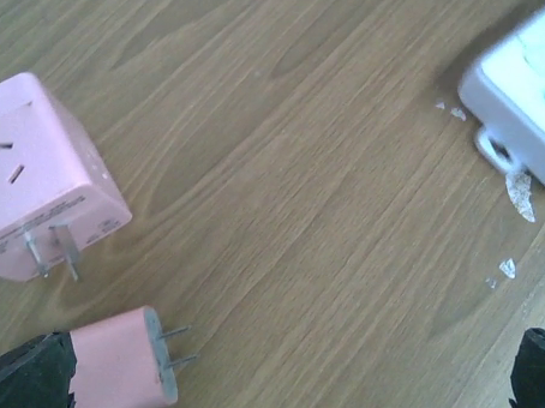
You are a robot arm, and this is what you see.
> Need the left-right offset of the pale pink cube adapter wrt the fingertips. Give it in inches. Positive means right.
-4.1
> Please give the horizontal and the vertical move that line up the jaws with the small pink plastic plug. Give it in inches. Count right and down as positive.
-2.6, 2.9
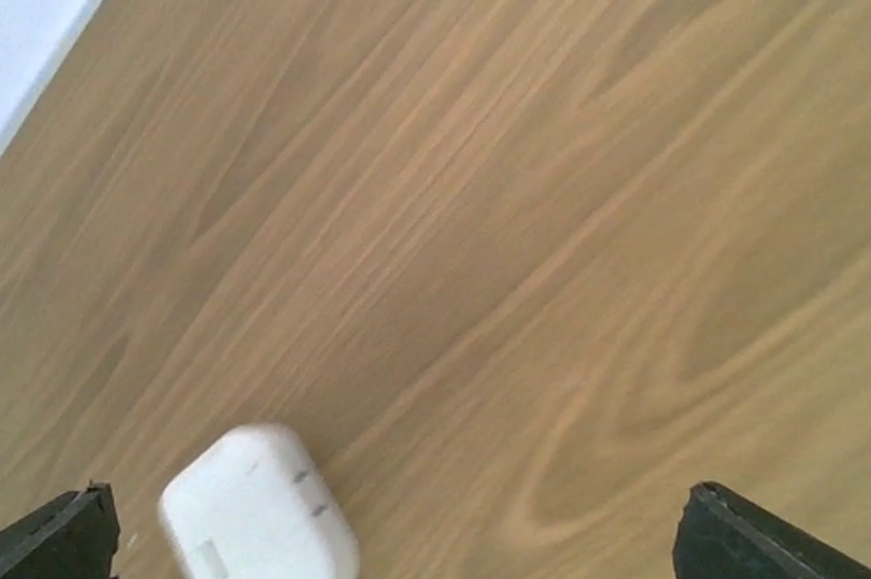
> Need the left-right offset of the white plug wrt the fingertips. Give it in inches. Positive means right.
-1.7
